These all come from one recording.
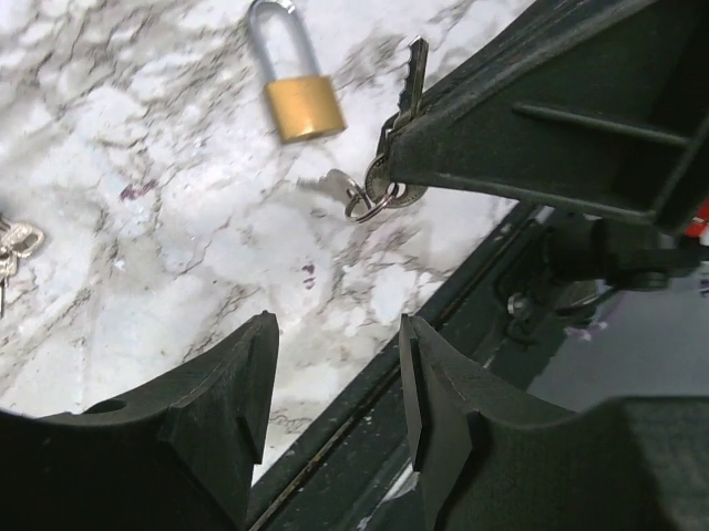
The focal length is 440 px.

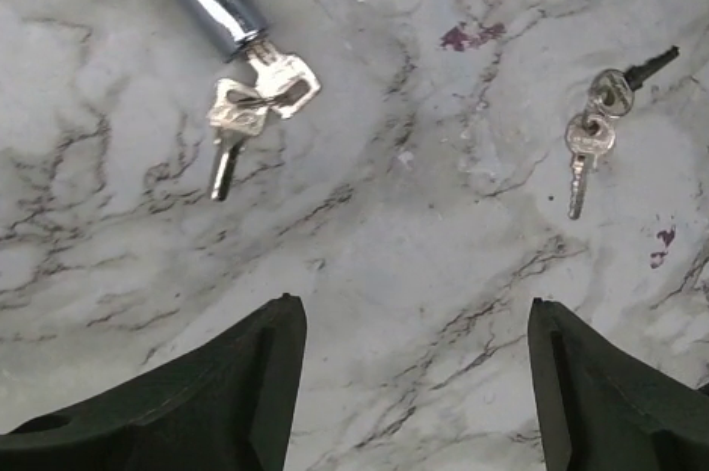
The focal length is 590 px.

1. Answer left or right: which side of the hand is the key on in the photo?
Right
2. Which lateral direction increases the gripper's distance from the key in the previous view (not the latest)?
Right
